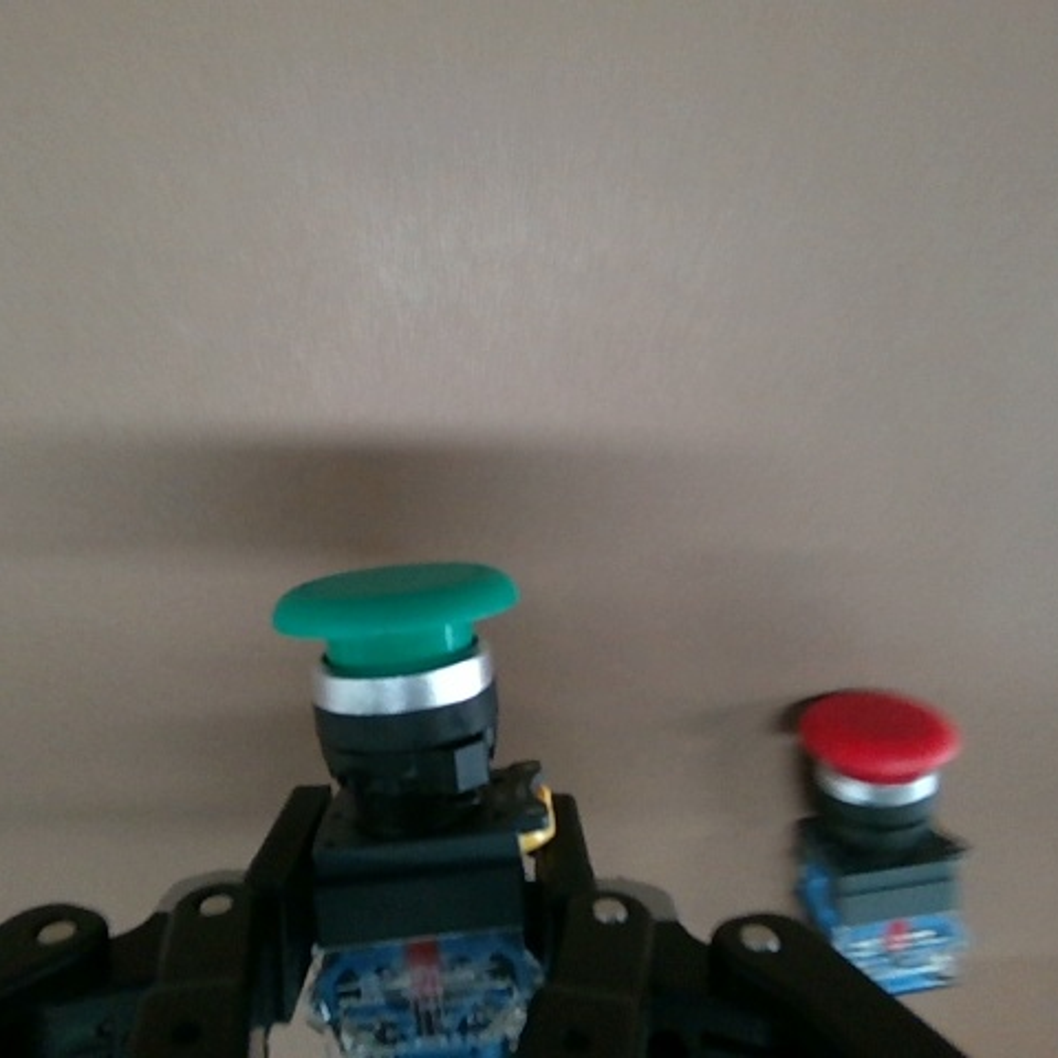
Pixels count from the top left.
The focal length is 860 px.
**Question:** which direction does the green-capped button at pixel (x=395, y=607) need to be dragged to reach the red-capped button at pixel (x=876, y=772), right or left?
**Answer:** Right.

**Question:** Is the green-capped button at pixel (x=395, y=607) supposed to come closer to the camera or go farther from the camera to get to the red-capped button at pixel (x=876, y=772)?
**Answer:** Farther.

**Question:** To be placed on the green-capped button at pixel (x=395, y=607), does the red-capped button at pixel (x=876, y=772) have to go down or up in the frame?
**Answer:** Up.

